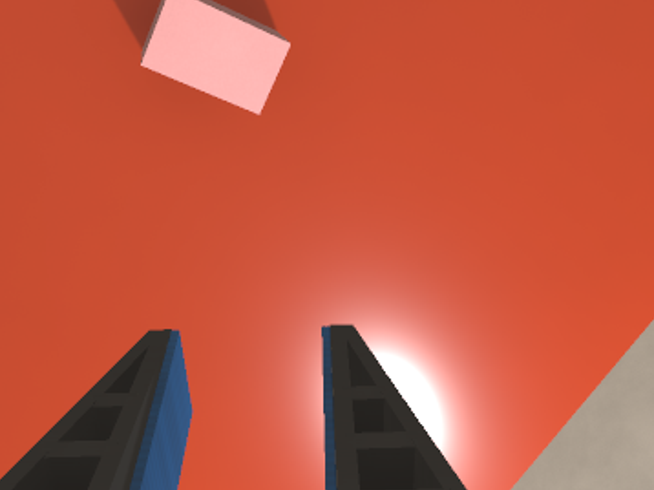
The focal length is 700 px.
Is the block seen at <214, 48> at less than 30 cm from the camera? yes
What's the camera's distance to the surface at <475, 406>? 29.6 cm
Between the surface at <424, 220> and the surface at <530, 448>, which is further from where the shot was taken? the surface at <530, 448>
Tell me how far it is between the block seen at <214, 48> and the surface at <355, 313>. 11.6 cm
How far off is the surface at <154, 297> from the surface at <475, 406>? 14.2 cm
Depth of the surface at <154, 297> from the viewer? 24.3 cm
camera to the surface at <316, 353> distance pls 26.7 cm
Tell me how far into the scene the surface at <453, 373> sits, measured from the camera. 28.6 cm
